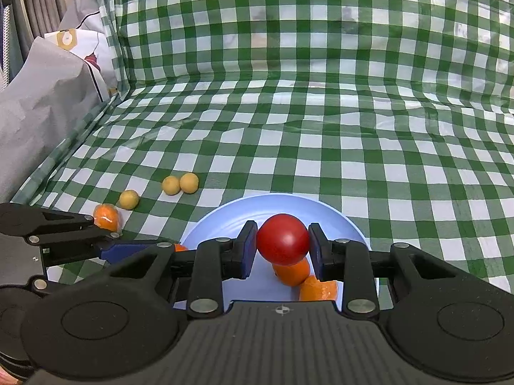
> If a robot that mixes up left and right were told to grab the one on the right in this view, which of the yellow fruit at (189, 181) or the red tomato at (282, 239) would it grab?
The yellow fruit
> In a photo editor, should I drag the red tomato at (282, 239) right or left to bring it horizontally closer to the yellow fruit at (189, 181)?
Left
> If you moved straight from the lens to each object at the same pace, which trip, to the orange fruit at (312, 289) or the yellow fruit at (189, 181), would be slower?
The yellow fruit
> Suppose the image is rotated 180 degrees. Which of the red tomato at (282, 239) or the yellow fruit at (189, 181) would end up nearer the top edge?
The red tomato
